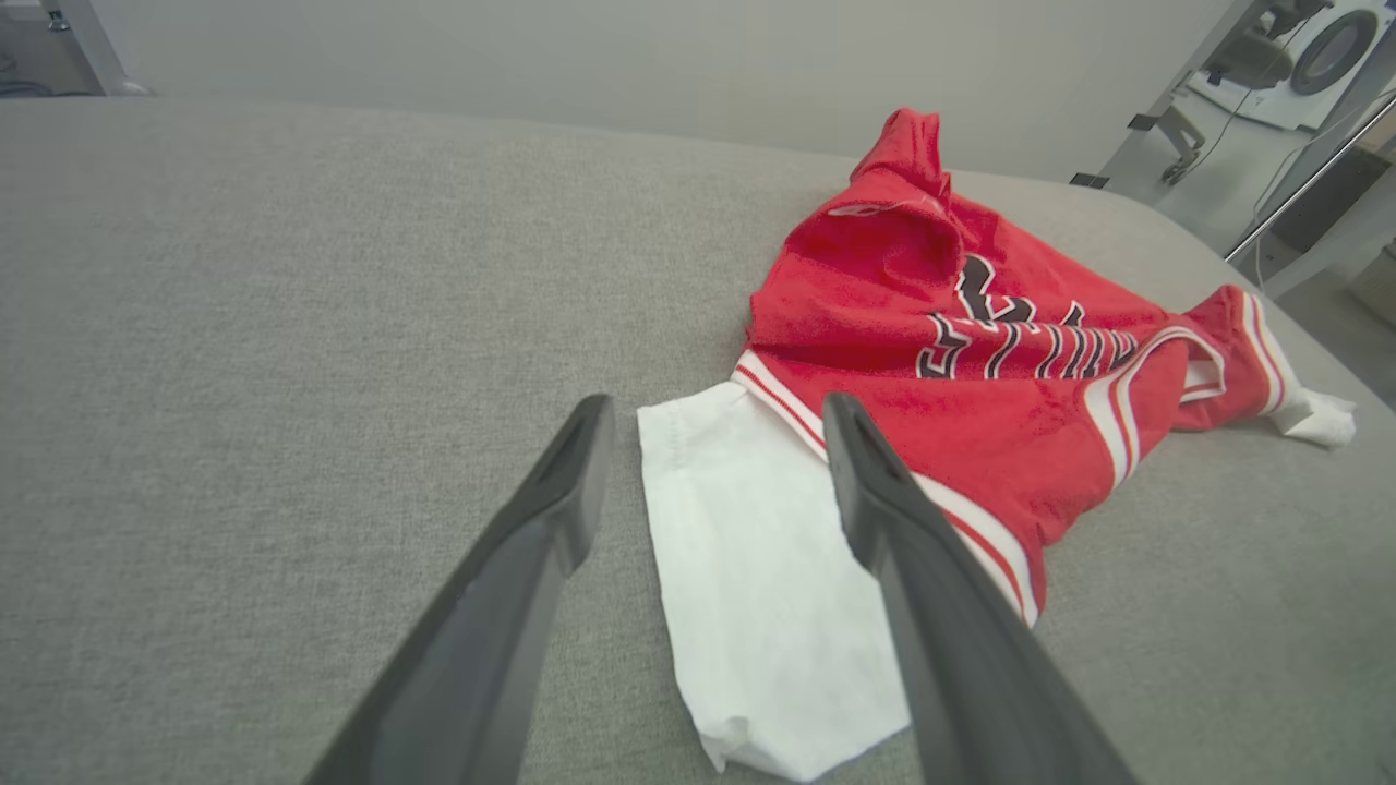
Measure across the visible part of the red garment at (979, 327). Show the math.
Physical size ≈ 18.1 cm
Endpoints: (826, 204), (1140, 458)
Size in pixels = √((1140 − 826)² + (458 − 204)²) = 404 px
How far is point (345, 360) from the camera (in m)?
0.20
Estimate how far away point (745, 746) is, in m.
0.15
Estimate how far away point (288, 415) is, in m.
0.18
